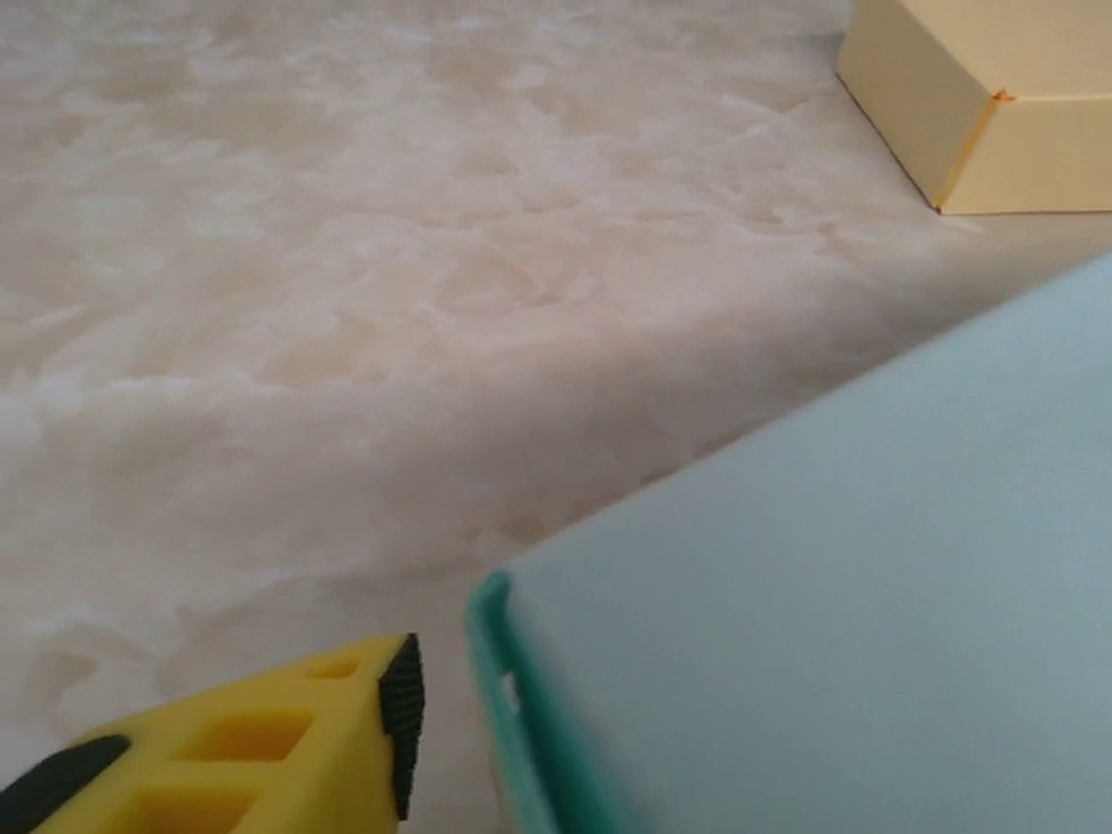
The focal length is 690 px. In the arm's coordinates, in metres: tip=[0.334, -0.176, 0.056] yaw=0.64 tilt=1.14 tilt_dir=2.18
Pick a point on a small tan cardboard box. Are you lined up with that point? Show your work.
Small tan cardboard box: at (986, 94)
Spot straight below the gripper: (534, 753)
Error right in the picture ≈ 0.133 m
Error up in the picture ≈ 0.178 m
Picture right, in the arm's axes = (cos(yaw), sin(yaw)) = (cos(0.64), sin(0.64)) = (0.802, 0.597)
Picture up, in the arm's axes = (-sin(yaw), cos(yaw)) = (-0.597, 0.802)
Move = error right * picture right + error up * picture up = 0.133 * (0.802, 0.597) + 0.178 * (-0.597, 0.802) = (0.000, 0.222) m
New position = tip + move = (0.334, -0.176) + (0.000, 0.222) = (0.334, 0.046) m
Length of the move = sqrt(0.000^2 + 0.222^2) = 0.222 m
Lined up (within 0.02 m)? 0.222 >= 0.02, so no
